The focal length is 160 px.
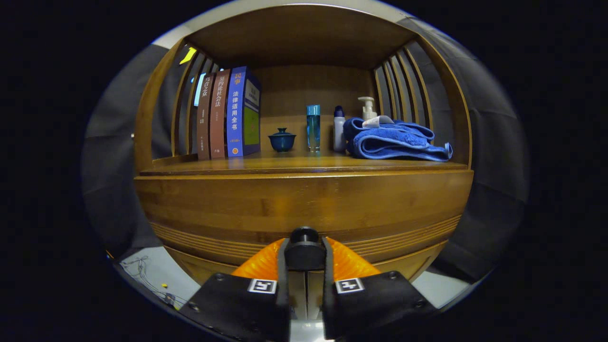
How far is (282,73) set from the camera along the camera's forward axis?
0.412 metres

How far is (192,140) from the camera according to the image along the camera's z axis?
0.916ft

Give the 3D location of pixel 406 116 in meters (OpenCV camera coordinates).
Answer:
(0.258, -0.182, 0.316)

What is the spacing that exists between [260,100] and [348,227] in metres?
0.479

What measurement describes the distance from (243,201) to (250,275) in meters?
0.083

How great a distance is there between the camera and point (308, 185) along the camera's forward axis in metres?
0.140

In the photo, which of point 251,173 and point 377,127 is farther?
point 377,127

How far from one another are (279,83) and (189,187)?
46.8 cm

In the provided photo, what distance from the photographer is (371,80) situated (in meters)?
0.425

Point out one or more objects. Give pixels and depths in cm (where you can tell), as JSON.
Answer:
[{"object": "small lidded cup", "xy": [282, 140], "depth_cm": 37.0}, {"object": "wooden cabinet", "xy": [304, 204], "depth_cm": 14.4}, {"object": "dark round knob", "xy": [304, 236]}, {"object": "countertop", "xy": [294, 164]}, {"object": "folded blue towel", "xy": [396, 140], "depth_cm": 19.1}]

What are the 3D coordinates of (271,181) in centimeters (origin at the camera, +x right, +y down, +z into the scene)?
(-3.3, 0.4, 13.8)

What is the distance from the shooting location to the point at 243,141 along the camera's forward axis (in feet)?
1.078

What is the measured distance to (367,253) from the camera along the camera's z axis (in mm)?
156

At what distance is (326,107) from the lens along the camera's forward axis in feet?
1.480

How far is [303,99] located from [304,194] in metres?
0.425

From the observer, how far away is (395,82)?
0.313 meters

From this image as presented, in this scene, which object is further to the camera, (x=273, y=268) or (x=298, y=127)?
(x=298, y=127)

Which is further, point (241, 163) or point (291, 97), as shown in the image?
point (291, 97)
